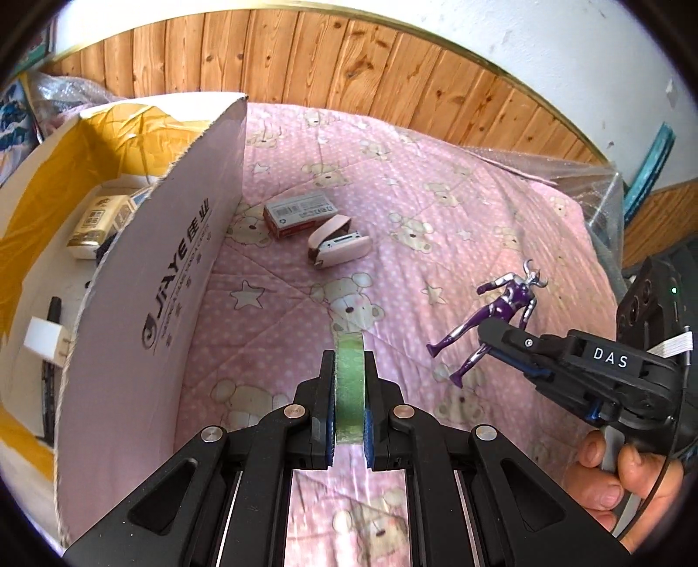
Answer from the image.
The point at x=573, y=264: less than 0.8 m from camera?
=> yes
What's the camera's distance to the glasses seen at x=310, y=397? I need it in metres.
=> I don't see the glasses anywhere in the frame.
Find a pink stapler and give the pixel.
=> x=338, y=247
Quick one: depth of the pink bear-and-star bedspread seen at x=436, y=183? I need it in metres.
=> 0.392 m
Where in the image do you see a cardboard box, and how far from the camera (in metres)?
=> x=174, y=279, 0.134 m
